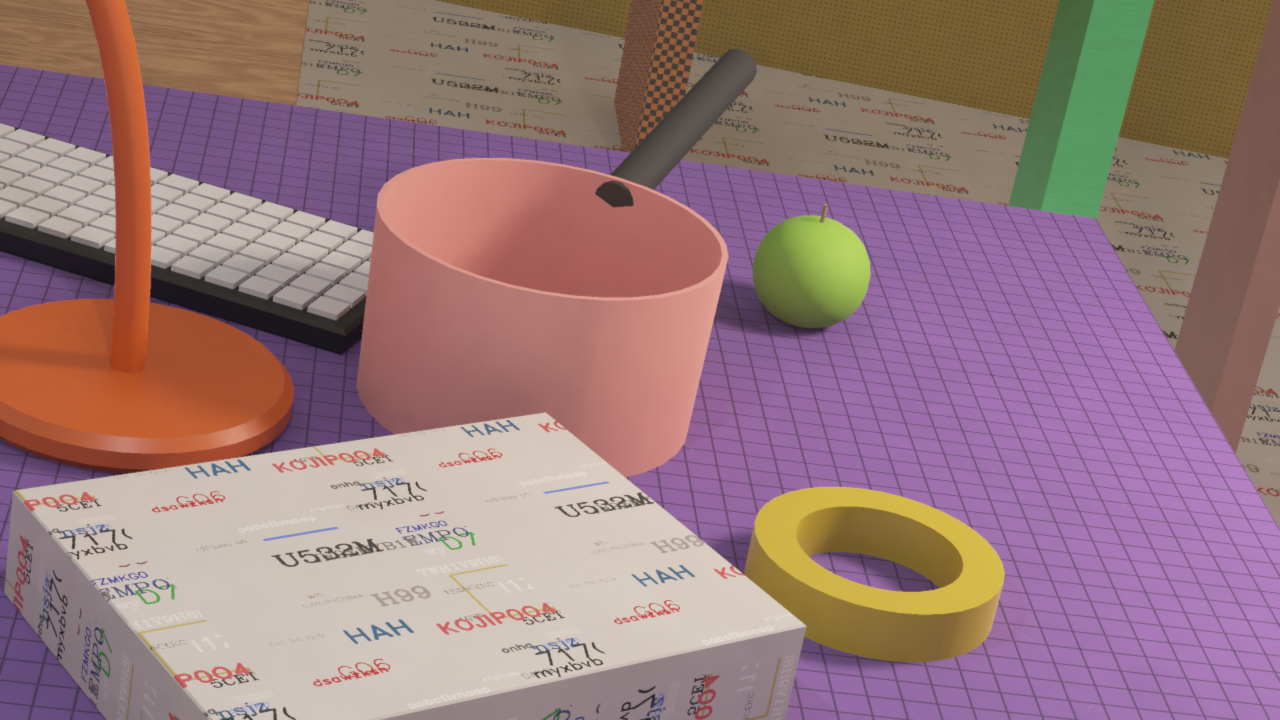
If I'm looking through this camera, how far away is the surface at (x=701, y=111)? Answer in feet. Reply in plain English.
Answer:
In this image, the depth of the surface at (x=701, y=111) is roughly 4.6 feet.
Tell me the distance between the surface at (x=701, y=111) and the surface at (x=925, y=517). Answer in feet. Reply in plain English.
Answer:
The distance separating the surface at (x=701, y=111) and the surface at (x=925, y=517) is roughly 1.0 feet.
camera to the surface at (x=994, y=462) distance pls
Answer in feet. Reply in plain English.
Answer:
The distance between the lens and the surface at (x=994, y=462) is 4.4 feet.
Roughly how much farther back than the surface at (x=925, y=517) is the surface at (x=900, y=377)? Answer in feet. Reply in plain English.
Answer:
Depth-wise, the surface at (x=900, y=377) exceeds the surface at (x=925, y=517) by 0.7 feet.
